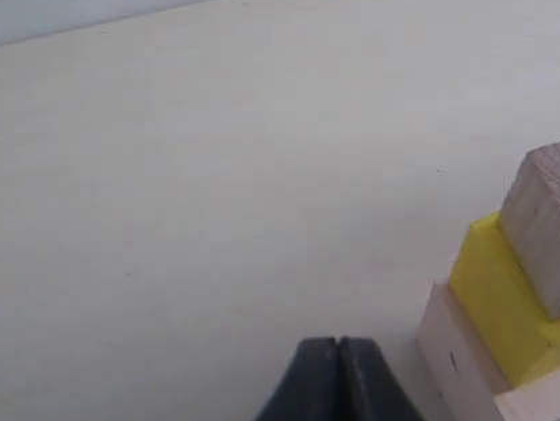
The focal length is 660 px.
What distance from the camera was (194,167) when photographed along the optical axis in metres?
0.47

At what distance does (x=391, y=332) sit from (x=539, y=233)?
177mm

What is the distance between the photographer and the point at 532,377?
0.29 metres

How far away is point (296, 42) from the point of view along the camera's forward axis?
53.4 centimetres

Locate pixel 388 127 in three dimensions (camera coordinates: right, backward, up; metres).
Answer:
(0.080, -0.484, 0.061)

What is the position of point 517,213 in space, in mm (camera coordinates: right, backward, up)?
(91, -248, -1)

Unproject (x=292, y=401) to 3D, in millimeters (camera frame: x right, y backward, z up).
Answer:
(2, -92, -26)

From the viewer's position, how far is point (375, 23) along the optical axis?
541 millimetres

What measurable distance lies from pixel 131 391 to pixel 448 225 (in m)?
0.22

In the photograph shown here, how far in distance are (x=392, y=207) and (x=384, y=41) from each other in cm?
15.8

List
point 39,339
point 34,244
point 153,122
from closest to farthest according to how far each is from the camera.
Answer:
point 39,339
point 34,244
point 153,122

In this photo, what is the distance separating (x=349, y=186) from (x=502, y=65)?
0.550ft

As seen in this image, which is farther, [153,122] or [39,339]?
[153,122]

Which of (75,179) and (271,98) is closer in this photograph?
(75,179)

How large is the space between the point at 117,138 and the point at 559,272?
13.48 inches

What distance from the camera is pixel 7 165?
0.48 metres

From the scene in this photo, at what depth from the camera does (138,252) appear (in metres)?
0.44

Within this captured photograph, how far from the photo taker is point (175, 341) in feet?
1.33

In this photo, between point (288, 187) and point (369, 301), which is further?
point (288, 187)

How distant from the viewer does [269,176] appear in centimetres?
46.5

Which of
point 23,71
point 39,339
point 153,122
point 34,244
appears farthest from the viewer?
point 23,71

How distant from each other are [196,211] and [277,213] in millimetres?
54

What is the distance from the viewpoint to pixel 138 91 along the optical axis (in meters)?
0.51
